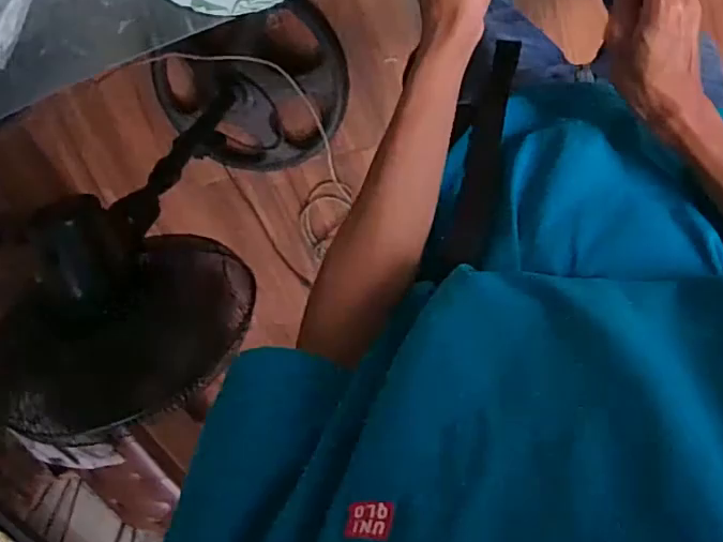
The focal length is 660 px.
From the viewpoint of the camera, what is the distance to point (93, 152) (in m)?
1.730

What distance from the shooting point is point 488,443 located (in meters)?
0.278

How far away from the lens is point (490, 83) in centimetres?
53.3

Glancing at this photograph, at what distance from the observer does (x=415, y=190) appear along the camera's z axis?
42.5 cm

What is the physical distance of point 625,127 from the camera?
0.445 meters

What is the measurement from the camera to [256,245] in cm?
178.7

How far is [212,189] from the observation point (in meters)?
1.743

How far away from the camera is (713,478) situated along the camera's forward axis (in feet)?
0.733

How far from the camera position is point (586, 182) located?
438mm
